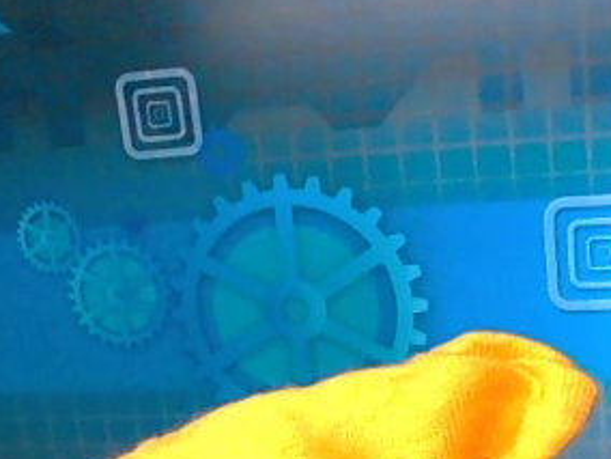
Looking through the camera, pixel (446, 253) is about 84.9 centimetres away.
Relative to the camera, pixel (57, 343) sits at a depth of 101.6 centimetres.
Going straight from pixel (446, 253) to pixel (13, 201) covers 49.1 centimetres.
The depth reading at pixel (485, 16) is 79.3 centimetres.
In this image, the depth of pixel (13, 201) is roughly 99.8 centimetres.
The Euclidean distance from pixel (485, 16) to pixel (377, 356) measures 36.5 centimetres.
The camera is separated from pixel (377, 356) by 89.4 centimetres.
